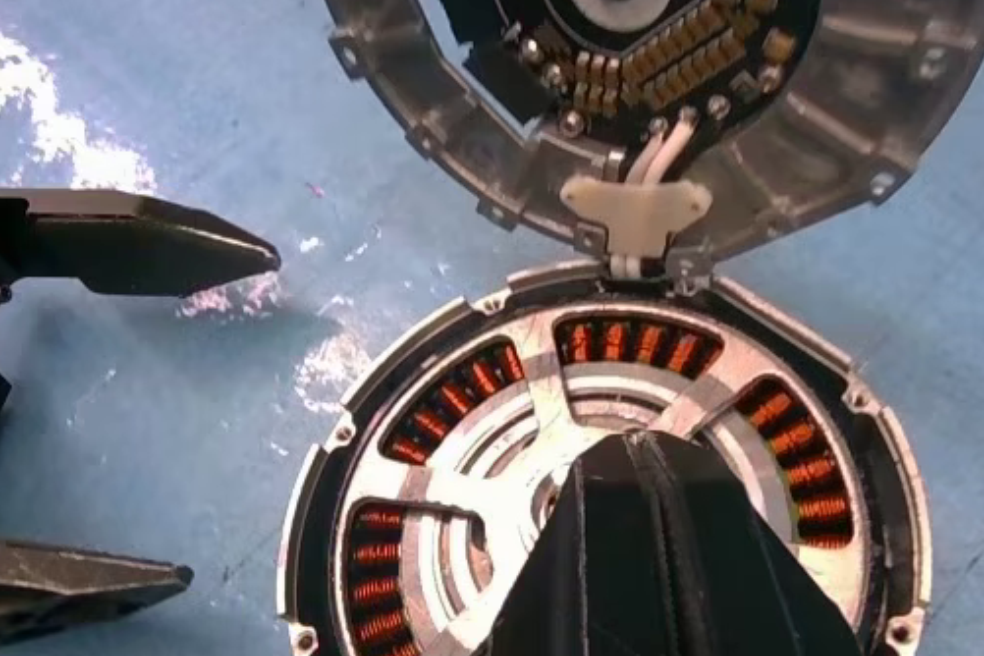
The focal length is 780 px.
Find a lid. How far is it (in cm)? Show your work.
Position in the image: (749, 65)
Edge pixels: (376, 89), (965, 89)
Span in pixels = 965 - 376 = 589 px
Actual span ≈ 8.6 cm
Distance from the camera = focal length × actual span / span in pixels = 780 × 8.6 / 589 = 11.4 cm
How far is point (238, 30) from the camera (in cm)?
25.8
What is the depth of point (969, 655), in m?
0.135
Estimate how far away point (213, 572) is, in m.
0.169
